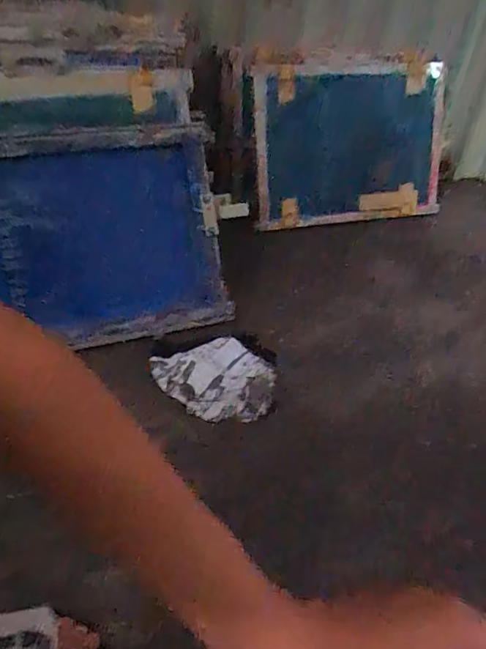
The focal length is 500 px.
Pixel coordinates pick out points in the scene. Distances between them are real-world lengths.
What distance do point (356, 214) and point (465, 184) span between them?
43.8 cm

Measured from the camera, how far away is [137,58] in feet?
3.045

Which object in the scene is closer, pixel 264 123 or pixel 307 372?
pixel 307 372

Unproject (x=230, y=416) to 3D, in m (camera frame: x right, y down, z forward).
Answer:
(-0.020, 0.154, 0.832)

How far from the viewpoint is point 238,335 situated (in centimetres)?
101.5

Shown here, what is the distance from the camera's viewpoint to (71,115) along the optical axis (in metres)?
0.818

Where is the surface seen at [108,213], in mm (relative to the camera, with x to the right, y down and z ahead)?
(-259, -213, 954)

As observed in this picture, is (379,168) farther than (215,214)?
Yes

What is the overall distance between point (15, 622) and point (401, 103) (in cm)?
129.0

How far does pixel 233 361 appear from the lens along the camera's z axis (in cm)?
89.6

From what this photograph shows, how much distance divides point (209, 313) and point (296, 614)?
0.805m

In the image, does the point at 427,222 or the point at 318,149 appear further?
the point at 318,149

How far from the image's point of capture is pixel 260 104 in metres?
1.195

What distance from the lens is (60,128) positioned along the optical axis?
828 millimetres

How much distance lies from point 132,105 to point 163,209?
19.2 cm

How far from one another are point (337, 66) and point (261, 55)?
30.5 cm

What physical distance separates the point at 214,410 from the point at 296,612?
24.46 inches

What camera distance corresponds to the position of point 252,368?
90.8cm

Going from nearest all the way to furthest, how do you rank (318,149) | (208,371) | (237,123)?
1. (208,371)
2. (237,123)
3. (318,149)

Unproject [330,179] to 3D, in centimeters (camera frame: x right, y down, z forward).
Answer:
(28.1, -46.7, 159.3)

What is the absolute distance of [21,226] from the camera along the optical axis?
0.893m

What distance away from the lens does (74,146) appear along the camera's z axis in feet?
2.807

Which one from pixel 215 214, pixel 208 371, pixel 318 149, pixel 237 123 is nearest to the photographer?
pixel 208 371
